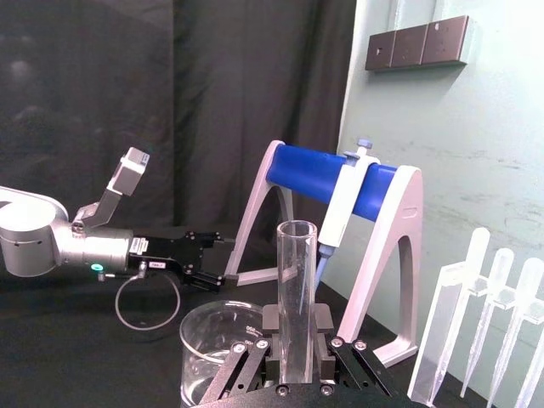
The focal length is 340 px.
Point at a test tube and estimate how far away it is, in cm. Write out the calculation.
Pixel: (291, 292)
Opposite edges: (278, 301), (314, 301)
Size in the image = 314 - 278 = 36 px
Physical size ≈ 1.5 cm
Depth = focal length · physical size / size in the image = 340 · 1.5 / 36 = 14.2 cm
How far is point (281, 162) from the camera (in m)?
0.573
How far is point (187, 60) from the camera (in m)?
0.808
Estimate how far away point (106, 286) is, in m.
0.566
